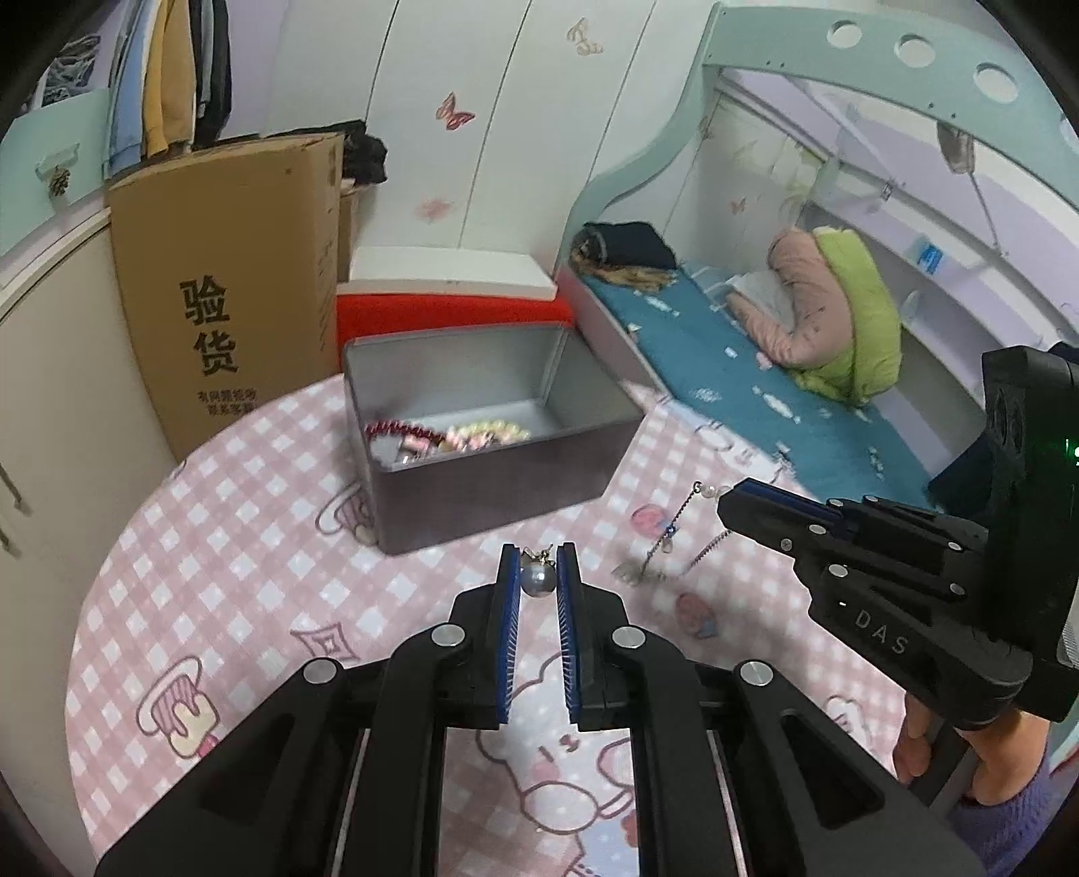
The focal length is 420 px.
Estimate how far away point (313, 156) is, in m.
0.475
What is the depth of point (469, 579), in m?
0.202
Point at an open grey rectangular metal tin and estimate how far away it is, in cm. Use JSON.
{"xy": [512, 472], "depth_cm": 19.4}
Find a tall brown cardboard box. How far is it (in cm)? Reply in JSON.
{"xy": [228, 284], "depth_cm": 55.4}
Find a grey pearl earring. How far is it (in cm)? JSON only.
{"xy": [537, 578], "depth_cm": 12.4}
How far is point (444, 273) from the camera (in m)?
1.162
